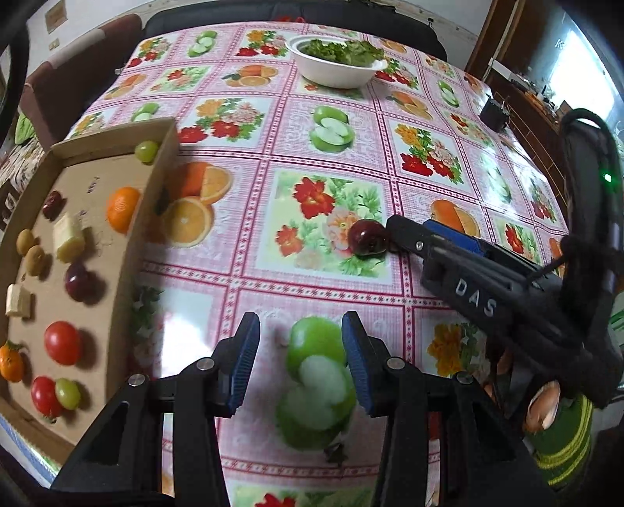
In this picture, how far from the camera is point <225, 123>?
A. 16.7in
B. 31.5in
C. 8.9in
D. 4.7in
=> C.
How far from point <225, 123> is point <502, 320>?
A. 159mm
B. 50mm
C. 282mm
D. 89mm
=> C.
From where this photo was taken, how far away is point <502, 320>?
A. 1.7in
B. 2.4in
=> B.
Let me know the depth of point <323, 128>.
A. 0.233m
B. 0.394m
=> A.
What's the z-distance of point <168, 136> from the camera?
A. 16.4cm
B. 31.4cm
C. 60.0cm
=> A.
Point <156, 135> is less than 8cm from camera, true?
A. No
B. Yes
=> A.
